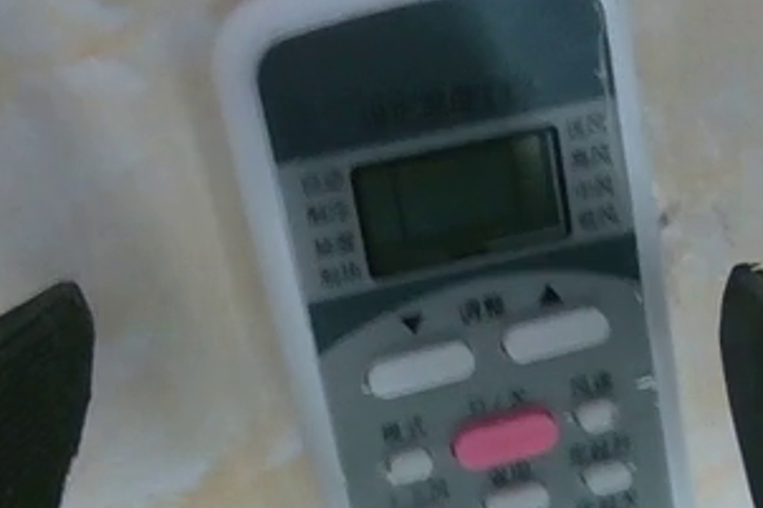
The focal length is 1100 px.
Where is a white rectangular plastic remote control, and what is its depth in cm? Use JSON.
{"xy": [428, 89], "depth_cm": 13.8}
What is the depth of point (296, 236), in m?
0.140
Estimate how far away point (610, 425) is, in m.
0.152
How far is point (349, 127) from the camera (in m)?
0.138
